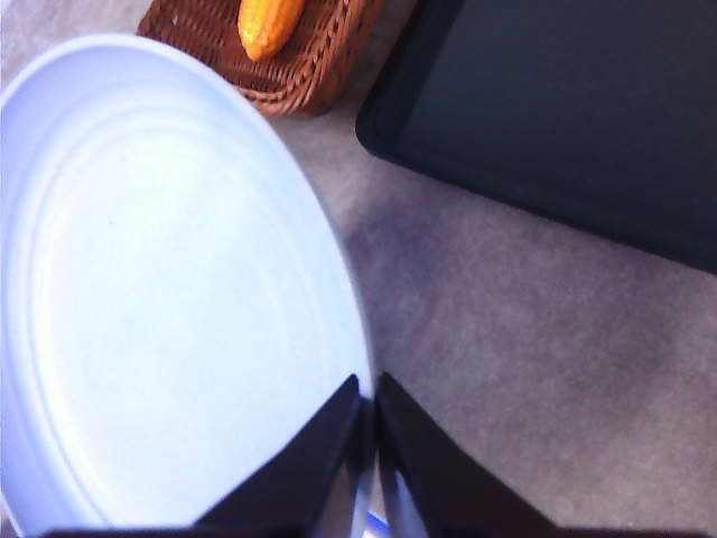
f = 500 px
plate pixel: [169, 291]
